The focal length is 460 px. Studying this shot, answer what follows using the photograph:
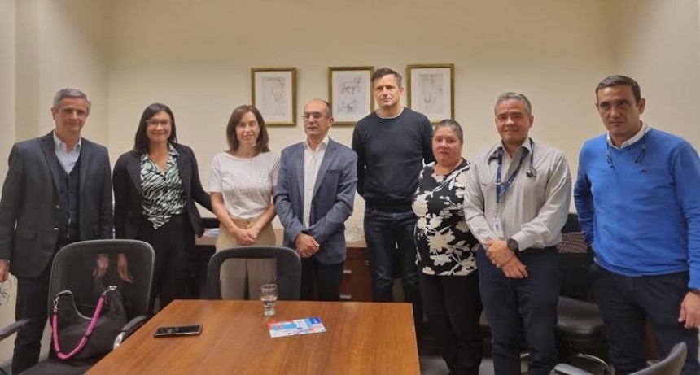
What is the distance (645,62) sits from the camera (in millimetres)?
3180

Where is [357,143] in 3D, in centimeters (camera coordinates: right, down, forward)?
(5, -28, 289)

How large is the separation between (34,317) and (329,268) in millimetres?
1532

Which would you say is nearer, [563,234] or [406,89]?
[563,234]

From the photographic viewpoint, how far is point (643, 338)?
6.40 ft

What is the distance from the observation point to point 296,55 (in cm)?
389

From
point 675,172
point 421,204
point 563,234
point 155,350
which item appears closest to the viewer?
point 155,350

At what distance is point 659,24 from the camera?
2.98 meters

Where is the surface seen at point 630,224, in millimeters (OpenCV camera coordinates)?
(1158, 151, 1900)

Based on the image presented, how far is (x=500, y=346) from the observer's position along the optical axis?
2.20 meters

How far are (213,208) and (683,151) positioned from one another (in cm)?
231

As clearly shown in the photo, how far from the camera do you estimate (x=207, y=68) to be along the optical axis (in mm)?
3961

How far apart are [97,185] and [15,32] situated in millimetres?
1506

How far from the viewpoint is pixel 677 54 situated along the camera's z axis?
9.02 ft

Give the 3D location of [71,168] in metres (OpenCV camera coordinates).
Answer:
(-1.52, -0.10, 2.52)

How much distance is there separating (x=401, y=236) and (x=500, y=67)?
188cm

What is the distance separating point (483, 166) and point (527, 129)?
27 cm

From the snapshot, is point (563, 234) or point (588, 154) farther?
point (563, 234)

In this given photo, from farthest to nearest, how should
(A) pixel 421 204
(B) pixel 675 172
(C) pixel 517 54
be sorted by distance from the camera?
(C) pixel 517 54, (A) pixel 421 204, (B) pixel 675 172

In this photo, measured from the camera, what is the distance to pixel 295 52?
12.8 feet

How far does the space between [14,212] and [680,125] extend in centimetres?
374

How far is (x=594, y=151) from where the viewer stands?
2.09 metres

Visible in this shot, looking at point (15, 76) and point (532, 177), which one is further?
point (15, 76)
